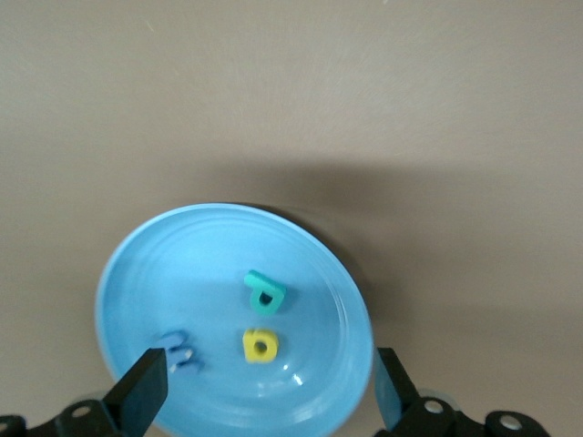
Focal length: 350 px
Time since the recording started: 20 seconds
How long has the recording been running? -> 20 seconds
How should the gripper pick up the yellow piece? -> Gently pinch its outer sides.
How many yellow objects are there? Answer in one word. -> One
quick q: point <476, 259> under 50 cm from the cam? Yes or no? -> Yes.
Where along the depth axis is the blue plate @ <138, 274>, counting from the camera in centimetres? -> 25.7 cm.
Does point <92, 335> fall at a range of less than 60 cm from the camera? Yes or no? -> Yes.
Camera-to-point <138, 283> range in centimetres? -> 26.0 cm.
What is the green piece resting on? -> The green piece is on the blue plate.
